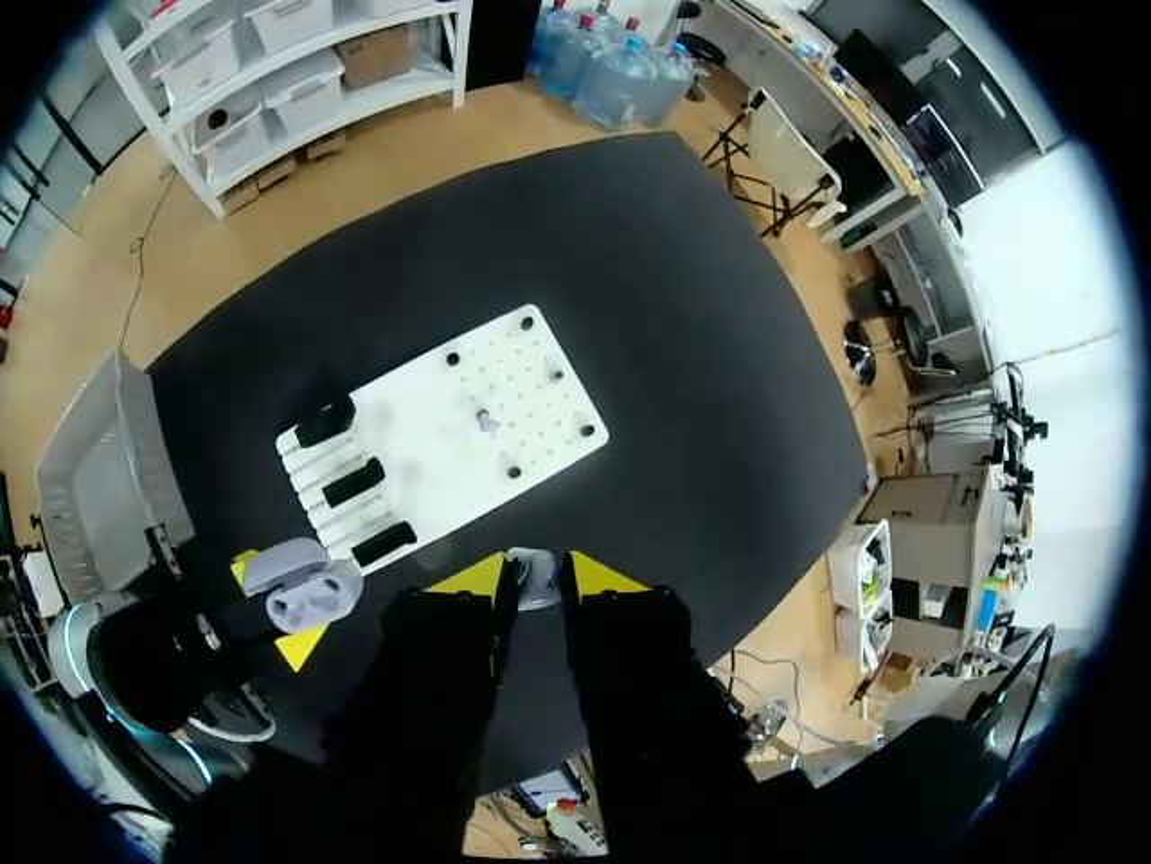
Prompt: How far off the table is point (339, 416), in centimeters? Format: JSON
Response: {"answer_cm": 3.4}

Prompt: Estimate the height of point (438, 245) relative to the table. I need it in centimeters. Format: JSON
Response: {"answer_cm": 0.0}

